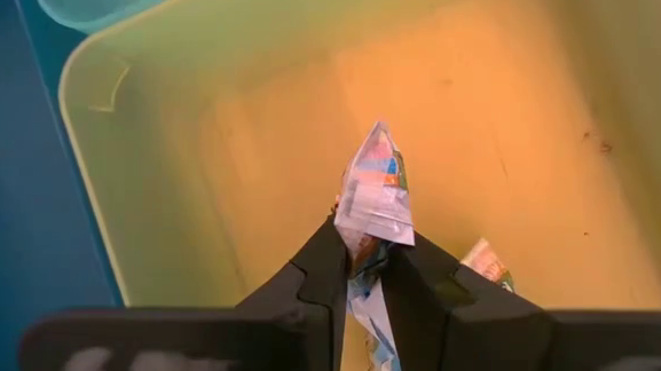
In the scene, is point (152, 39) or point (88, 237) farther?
point (88, 237)

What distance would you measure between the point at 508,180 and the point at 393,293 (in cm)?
8.9

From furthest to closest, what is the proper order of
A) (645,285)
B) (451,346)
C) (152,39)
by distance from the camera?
(645,285) → (152,39) → (451,346)

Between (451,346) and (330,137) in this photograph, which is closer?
(451,346)

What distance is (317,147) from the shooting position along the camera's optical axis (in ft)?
0.551

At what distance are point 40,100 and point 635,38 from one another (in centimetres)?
26.2

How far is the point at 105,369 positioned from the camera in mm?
35

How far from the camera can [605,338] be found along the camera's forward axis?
0.034 m

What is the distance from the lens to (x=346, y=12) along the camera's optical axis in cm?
14.8

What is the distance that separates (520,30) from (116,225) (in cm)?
16.9

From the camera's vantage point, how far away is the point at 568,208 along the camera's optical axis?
0.492 feet

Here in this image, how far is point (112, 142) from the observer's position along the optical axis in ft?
0.414

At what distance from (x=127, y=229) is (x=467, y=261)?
0.385 ft

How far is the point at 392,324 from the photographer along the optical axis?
9.6 cm

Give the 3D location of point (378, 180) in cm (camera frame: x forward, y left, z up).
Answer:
(9.2, -1.2, 0.1)

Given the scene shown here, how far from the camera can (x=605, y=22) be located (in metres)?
0.129

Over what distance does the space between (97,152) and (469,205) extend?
0.141 meters

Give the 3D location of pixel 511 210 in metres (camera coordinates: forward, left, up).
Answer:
(0.154, -0.075, -0.010)

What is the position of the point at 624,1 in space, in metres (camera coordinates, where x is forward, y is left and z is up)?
(0.120, -0.096, 0.060)

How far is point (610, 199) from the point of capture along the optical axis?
0.477 feet

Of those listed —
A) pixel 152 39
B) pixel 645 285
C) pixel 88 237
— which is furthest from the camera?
pixel 88 237

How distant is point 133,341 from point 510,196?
152mm

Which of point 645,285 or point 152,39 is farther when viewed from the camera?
point 645,285
